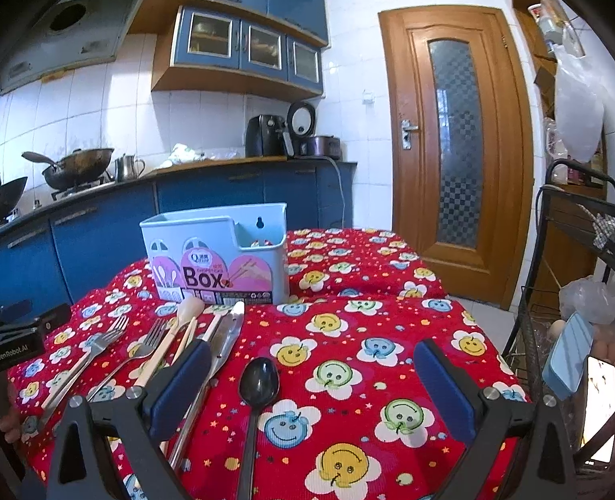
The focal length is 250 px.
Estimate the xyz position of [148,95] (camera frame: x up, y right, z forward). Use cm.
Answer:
(84.2, -83.7, 90.7)

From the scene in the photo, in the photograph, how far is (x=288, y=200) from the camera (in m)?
1.170

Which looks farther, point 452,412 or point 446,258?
point 446,258

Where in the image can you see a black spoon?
(257, 389)

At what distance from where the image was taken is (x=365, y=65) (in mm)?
1262

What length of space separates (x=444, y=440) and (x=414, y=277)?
250mm

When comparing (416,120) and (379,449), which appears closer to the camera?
(379,449)

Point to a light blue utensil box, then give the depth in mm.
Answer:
(218, 257), 260 mm

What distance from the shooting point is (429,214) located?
4.279ft

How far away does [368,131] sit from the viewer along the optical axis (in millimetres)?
1421

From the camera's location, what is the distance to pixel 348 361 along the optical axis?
0.175m

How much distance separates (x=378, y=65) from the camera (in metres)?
1.208

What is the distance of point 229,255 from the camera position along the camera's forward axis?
0.260 metres

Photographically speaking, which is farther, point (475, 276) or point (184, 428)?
point (475, 276)

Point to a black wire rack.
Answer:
(533, 351)

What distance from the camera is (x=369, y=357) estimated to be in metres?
0.181

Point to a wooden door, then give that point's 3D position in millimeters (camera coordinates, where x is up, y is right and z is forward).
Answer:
[459, 153], at (555, 830, 1098)

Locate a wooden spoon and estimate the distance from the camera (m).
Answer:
[190, 309], 0.248 m

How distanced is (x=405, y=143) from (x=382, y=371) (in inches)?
55.76

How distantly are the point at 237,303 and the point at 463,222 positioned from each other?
1.364m

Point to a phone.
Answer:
(599, 397)

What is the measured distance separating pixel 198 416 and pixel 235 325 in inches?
4.15

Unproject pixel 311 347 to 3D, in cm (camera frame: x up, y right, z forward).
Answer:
(-8.2, 0.3, 19.6)
